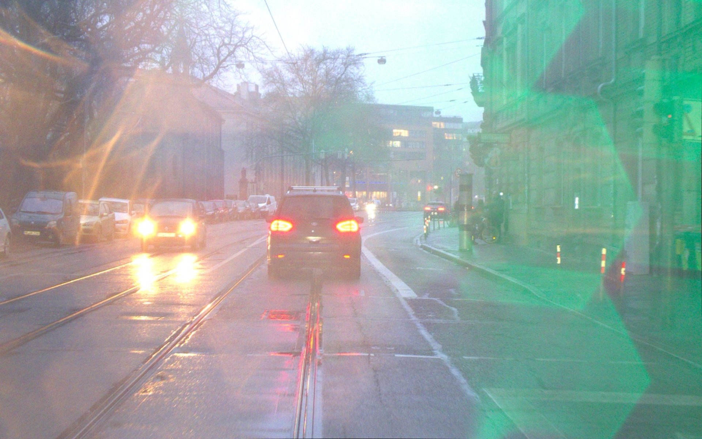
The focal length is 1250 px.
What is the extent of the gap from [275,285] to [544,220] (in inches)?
703

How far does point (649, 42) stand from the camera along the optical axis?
12.4 metres

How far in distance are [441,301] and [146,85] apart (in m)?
50.0

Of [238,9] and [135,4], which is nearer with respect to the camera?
[135,4]

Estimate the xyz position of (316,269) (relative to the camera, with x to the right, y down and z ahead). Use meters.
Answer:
(-0.62, 1.03, 23.92)

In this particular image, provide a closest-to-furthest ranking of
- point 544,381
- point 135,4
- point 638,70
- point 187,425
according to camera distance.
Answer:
point 187,425 < point 544,381 < point 638,70 < point 135,4

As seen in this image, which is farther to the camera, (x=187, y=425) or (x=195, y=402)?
(x=195, y=402)

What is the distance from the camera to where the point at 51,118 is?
54.4 meters

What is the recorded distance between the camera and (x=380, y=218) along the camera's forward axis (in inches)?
930

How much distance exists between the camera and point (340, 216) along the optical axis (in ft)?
77.7

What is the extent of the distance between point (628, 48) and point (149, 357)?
559cm

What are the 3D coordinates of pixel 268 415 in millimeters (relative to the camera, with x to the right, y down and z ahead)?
(-576, 1427, 9011)

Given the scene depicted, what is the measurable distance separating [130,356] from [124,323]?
295 centimetres

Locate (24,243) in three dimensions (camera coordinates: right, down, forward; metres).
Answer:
(-9.11, 0.80, 35.24)

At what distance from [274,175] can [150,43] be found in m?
29.9

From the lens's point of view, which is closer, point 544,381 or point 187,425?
point 187,425

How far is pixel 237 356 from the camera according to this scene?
12.4m

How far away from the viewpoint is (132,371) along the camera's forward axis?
11.0 metres

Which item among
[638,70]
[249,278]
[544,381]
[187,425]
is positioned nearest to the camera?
[187,425]

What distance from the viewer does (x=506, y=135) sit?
4395 centimetres

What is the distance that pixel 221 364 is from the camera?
11.8m

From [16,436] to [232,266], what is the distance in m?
20.8

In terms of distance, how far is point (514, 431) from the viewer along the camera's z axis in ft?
27.5
